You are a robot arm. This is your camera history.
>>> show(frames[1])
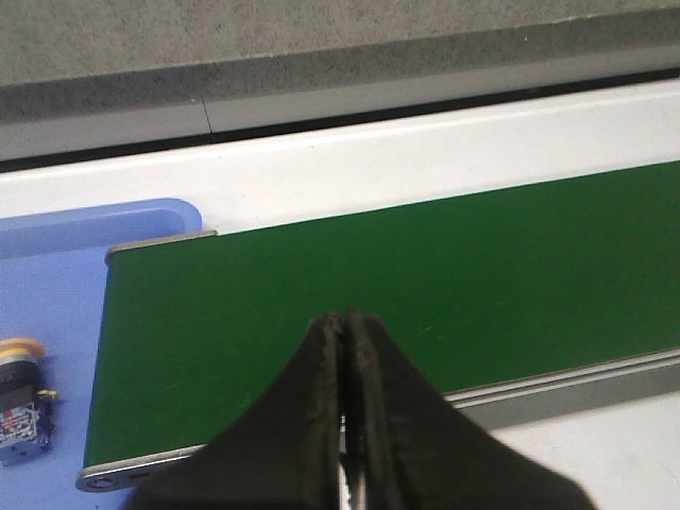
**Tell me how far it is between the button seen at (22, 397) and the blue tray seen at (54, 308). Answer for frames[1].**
Approx. 8.8 cm.

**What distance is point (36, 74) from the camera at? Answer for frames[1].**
Approx. 45.5 cm.

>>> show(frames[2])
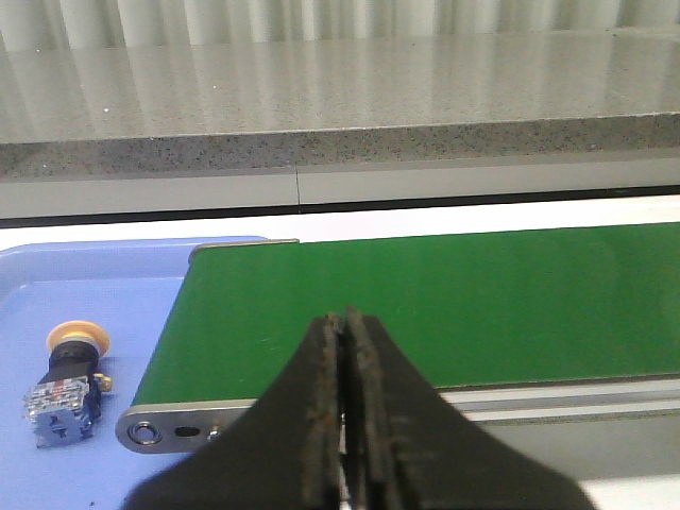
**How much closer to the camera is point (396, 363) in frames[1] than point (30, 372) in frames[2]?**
26.8 cm.

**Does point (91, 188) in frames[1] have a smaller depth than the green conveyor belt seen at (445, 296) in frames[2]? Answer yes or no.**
No.

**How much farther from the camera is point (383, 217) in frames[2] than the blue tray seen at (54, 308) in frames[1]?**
13.3 cm.

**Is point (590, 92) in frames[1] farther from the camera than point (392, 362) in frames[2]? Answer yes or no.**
Yes.

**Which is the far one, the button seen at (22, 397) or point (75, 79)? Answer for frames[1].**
Point (75, 79).

